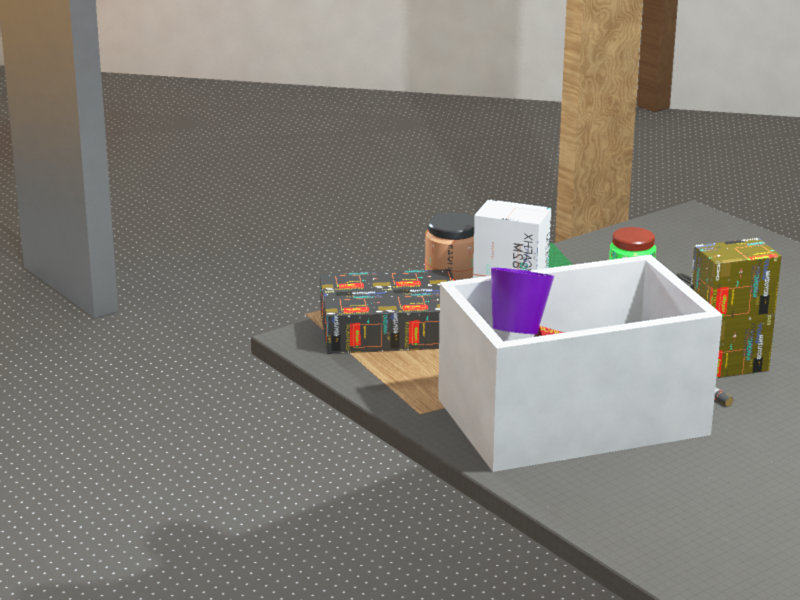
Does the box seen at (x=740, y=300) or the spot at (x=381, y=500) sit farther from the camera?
spot at (x=381, y=500)
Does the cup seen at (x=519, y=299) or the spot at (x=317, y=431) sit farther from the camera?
spot at (x=317, y=431)
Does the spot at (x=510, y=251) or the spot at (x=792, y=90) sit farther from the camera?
spot at (x=792, y=90)
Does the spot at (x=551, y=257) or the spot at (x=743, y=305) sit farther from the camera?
spot at (x=551, y=257)
